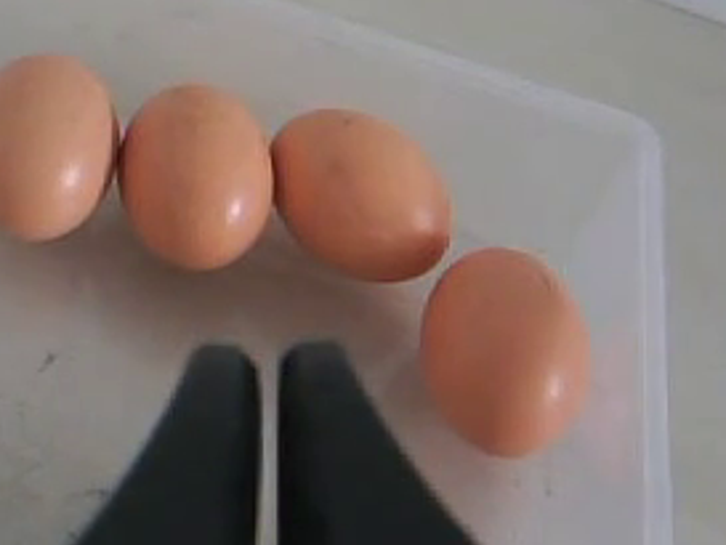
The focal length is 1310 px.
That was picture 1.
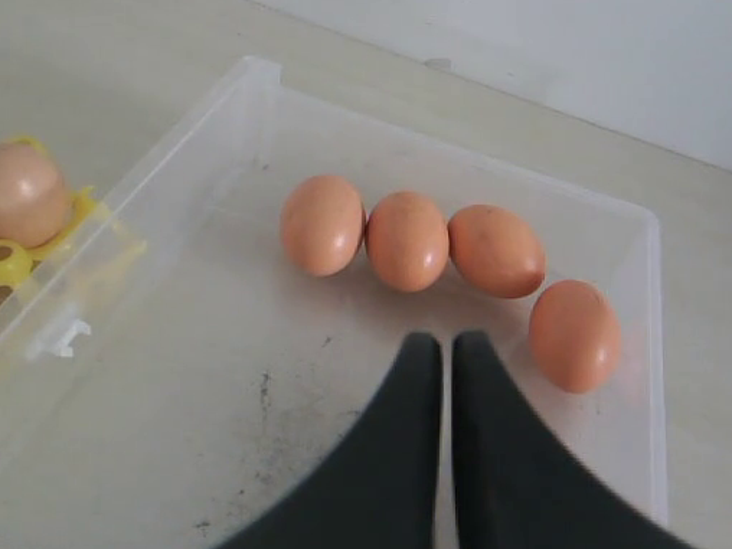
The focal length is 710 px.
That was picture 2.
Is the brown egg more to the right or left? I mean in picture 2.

Right.

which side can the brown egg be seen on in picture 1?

Right.

